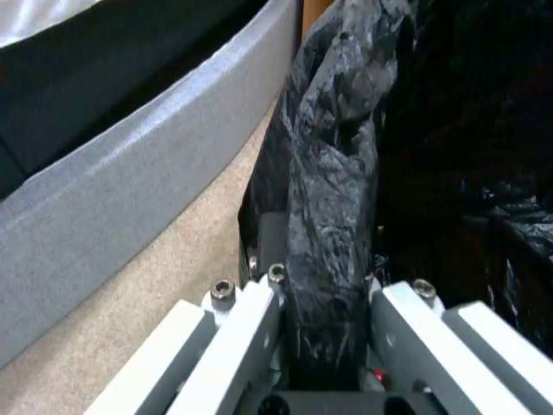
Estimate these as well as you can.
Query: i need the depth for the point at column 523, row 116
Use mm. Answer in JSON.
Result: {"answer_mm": 178}
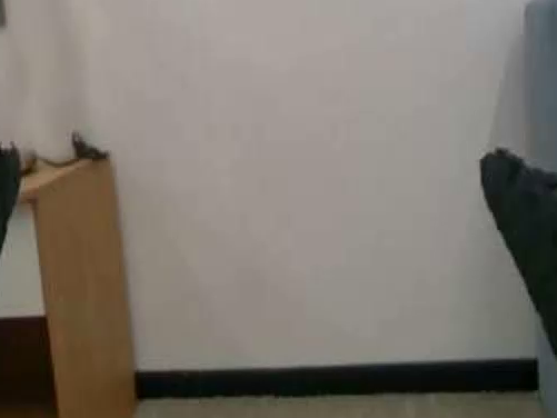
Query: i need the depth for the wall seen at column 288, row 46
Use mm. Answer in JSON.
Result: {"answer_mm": 1090}
